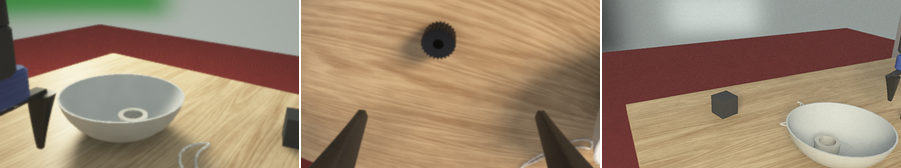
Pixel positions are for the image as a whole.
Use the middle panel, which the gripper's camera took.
Query: Camera distance of pixel <482, 50>? (in centimeters) Reply in plain English.
Result: The camera is separated from pixel <482, 50> by 15.2 centimeters.
Query: Camera distance of pixel <404, 129>? (in centimeters) Reply in plain English.
Result: The camera is separated from pixel <404, 129> by 22.2 centimeters.
Query: Camera distance of the gear at <437, 45>? (in centimeters) Reply in plain English.
Result: The camera is separated from the gear at <437, 45> by 14.2 centimeters.
Query: Camera distance of pixel <307, 1>? (in centimeters) Reply in plain English.
Result: The camera is separated from pixel <307, 1> by 12.3 centimeters.
Query: Camera distance of pixel <577, 22>? (in centimeters) Reply in plain English.
Result: The camera is separated from pixel <577, 22> by 12.8 centimeters.
